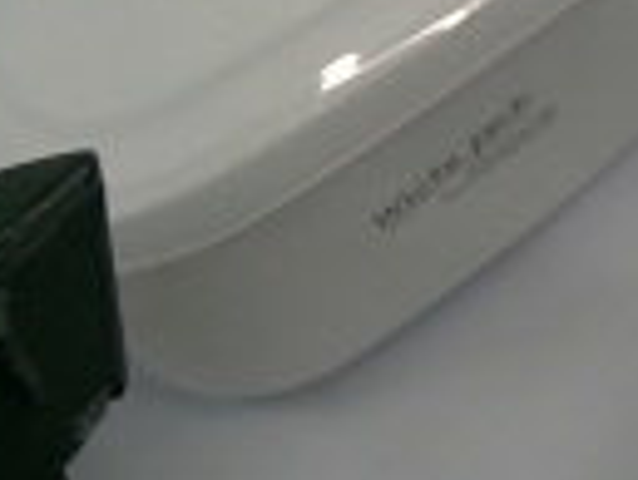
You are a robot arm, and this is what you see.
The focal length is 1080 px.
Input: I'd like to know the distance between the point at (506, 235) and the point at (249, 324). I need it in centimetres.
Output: 4
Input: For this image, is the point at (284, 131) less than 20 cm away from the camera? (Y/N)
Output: Y
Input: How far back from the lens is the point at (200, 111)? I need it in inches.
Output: 5
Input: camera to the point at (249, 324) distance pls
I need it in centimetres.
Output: 15
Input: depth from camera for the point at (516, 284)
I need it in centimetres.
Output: 17
